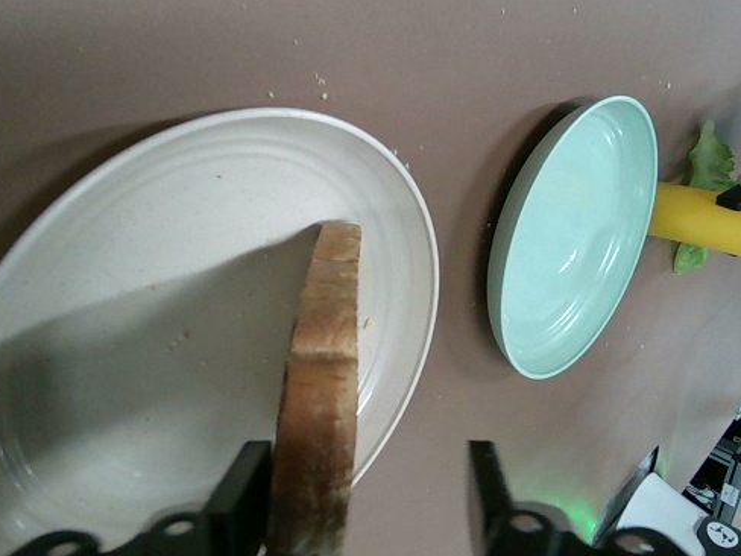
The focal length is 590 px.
**Question:** From the wrist camera view, is the blue plate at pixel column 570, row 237 on the gripper's left side? Return a boolean.
**Answer:** False

**Question:** If I want the jaws centered on the blue plate vertically in the wrist view, how far up or down do I go?
**Answer:** Nudge it 4.6 cm up.

